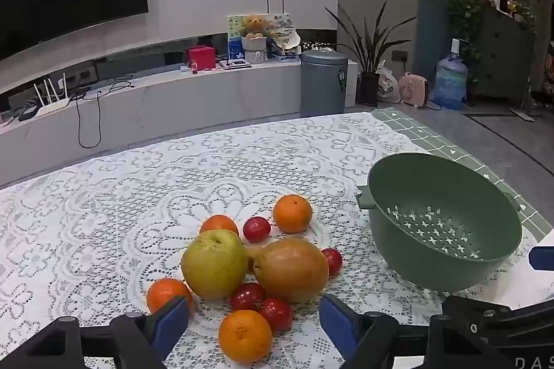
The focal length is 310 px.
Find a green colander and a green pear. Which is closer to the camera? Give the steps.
Green colander: pixel (444, 228), depth ≈ 37.0 cm
Green pear: pixel (214, 263), depth ≈ 26.7 cm
Depths: 26.7 < 37.0
Closer: green pear
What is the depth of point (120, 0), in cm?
116.7
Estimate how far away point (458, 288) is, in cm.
25.7
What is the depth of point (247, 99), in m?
1.607
